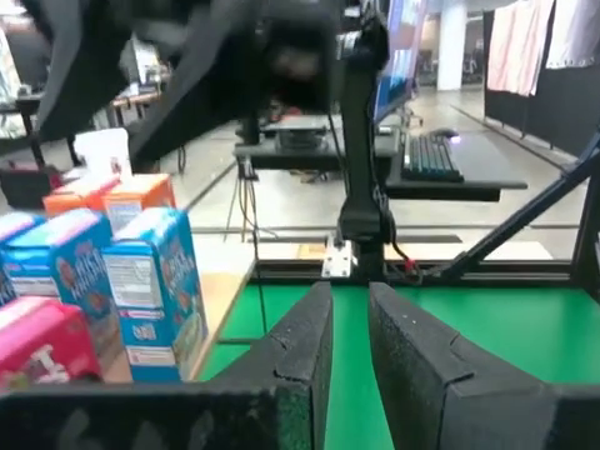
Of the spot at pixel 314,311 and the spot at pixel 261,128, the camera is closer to the spot at pixel 314,311.
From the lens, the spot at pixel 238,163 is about 120 cm away.
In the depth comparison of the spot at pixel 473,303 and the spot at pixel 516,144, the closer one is the spot at pixel 473,303.
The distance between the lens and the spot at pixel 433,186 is 106 cm.
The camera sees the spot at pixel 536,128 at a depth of 480 cm.
